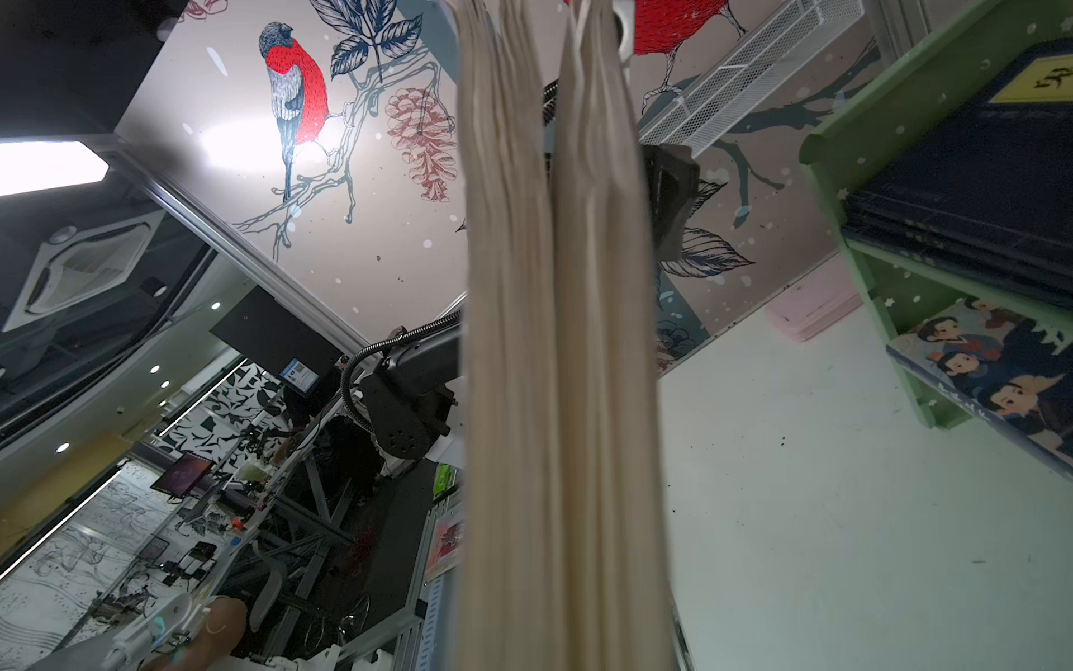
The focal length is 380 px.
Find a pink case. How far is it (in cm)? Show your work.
Position in the image: (821, 299)
Edges: (800, 280), (830, 323)
Size in the image = √((830 − 800)² + (323 − 280)²) = 52 px
Actual size ≈ 8.6 cm
Depth = focal length × actual size ÷ size in the image = 380 × 8.6 ÷ 52 = 62.8 cm
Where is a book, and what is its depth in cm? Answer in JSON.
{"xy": [944, 350], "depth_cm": 32.1}
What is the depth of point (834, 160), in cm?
29.3
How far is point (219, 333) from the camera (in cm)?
78.3
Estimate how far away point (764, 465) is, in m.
0.515
